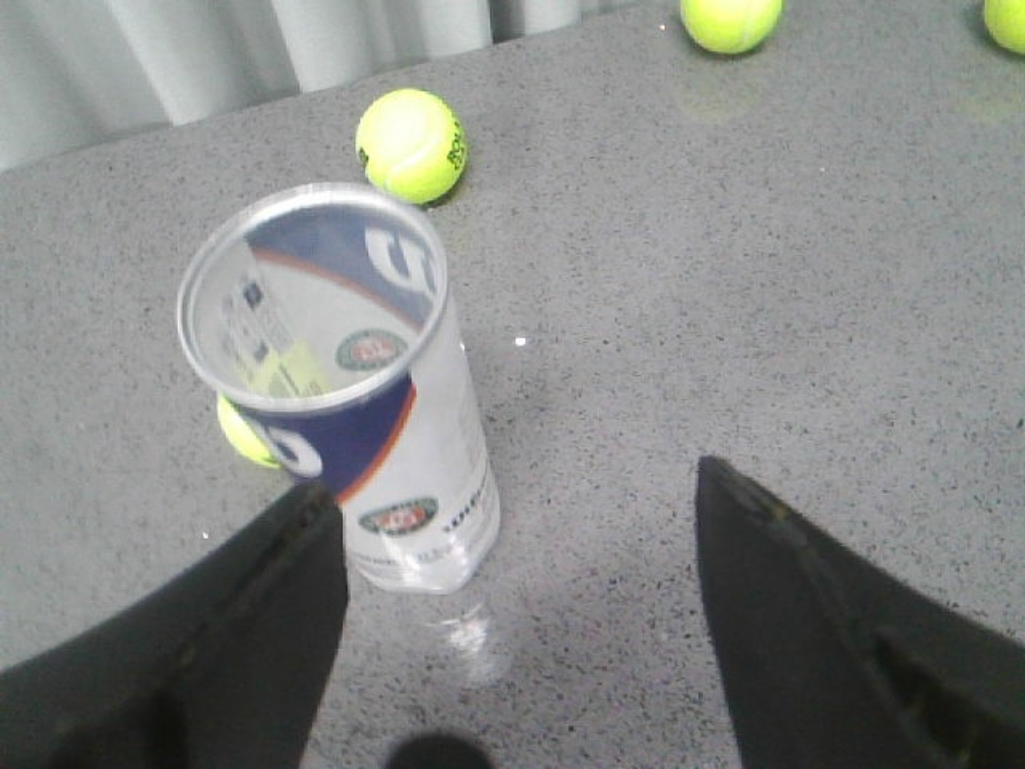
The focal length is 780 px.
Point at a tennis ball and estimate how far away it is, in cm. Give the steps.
Pixel: (410, 143)
Edge pixels: (361, 122), (463, 165)
Size in pixels = √((463 - 361)² + (165 - 122)²) = 111 px
Actual size ≈ 6.6 cm
Depth = focal length × actual size / size in pixels = 780 × 6.6 / 111 = 46.4 cm
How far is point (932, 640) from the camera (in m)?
0.072
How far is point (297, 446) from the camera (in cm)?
22.1
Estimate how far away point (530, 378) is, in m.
0.438
